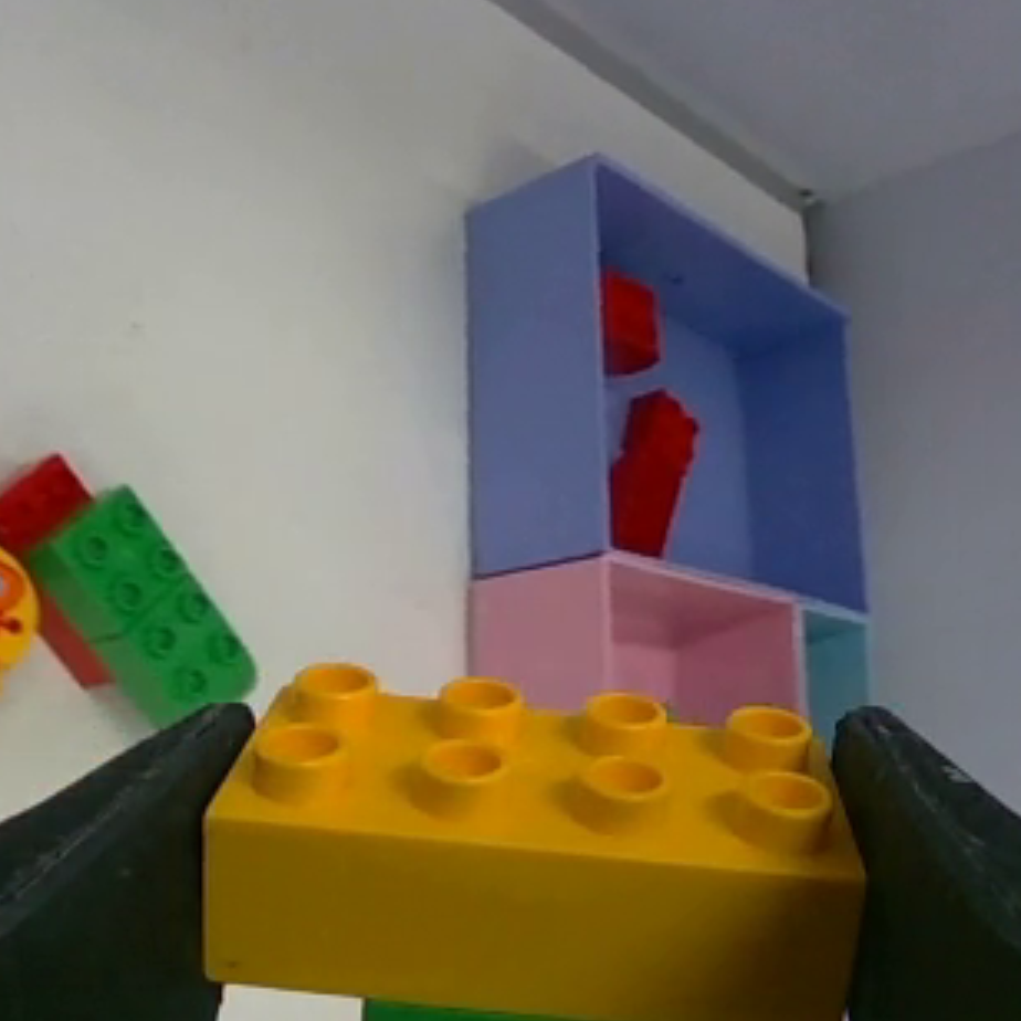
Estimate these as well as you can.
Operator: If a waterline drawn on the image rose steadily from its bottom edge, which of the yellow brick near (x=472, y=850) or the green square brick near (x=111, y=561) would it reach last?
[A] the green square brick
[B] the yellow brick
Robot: A
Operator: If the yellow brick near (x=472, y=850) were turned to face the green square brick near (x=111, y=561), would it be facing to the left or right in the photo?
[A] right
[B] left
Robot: B
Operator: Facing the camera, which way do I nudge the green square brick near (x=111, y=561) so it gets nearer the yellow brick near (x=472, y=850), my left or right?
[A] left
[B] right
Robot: A
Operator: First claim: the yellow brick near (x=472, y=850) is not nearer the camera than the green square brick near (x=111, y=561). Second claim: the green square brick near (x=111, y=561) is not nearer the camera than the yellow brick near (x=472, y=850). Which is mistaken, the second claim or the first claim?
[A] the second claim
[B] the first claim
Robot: B
